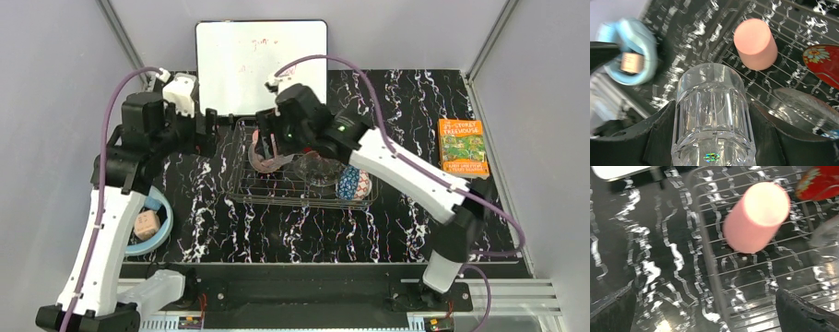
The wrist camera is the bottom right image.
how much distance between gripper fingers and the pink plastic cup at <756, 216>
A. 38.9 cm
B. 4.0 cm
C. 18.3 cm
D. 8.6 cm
C
